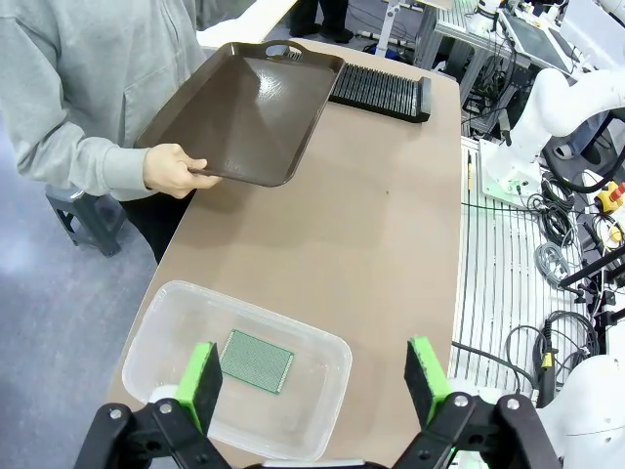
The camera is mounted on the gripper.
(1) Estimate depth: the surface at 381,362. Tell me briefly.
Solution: Approximately 23.8 inches.
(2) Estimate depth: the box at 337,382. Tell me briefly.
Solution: Approximately 20.3 inches.
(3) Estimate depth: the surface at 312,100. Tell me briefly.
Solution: Approximately 24.3 inches.
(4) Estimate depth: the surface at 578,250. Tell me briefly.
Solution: Approximately 36.7 inches.
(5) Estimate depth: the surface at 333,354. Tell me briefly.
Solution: Approximately 21.5 inches.
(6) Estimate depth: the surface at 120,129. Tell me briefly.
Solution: Approximately 22.1 inches.
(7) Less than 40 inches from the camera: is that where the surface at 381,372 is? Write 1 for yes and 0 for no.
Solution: 1
